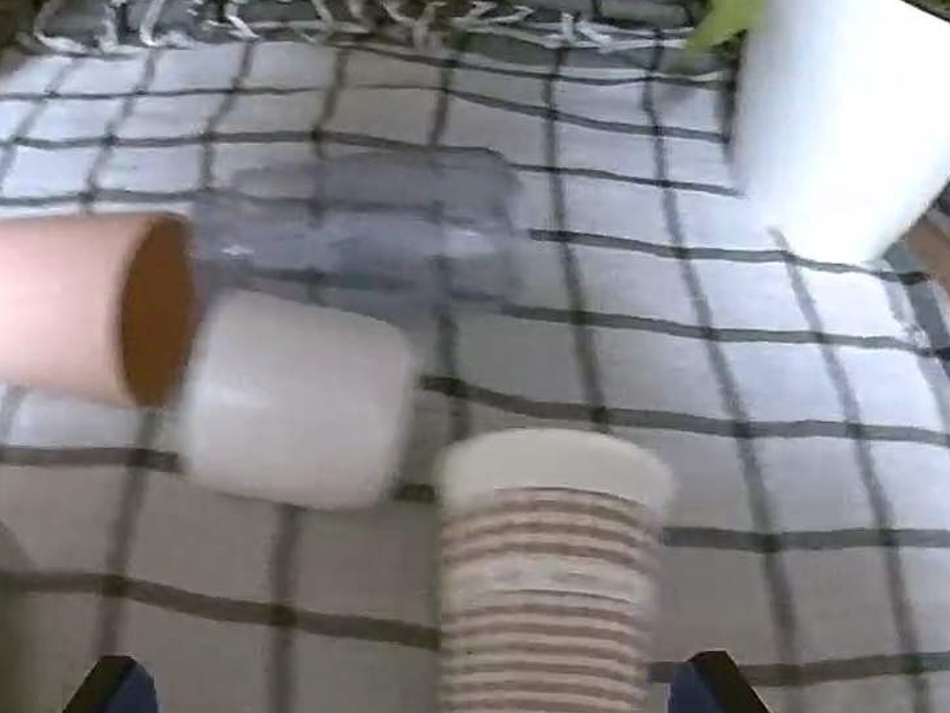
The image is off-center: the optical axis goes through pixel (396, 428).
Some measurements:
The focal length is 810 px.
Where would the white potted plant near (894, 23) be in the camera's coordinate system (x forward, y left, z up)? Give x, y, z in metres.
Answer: (0.260, -0.203, 0.178)
